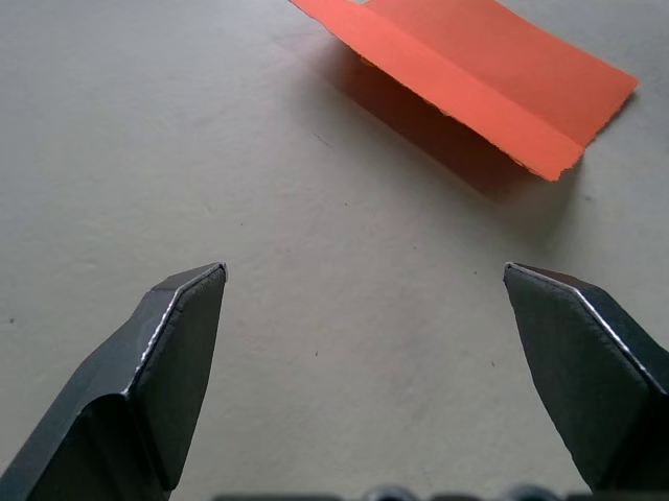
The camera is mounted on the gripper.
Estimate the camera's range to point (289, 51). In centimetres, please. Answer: 20.1 centimetres
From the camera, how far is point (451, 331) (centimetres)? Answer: 14.3 centimetres
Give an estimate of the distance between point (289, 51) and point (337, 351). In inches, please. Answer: 5.8 inches
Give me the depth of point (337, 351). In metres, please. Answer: 0.138 metres
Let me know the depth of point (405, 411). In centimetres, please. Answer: 13.0 centimetres
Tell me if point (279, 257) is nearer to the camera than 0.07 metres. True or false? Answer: false
